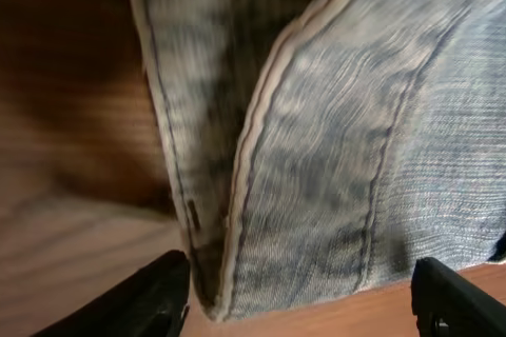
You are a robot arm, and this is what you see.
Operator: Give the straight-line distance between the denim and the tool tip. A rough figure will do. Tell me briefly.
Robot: The denim is 8 cm away.
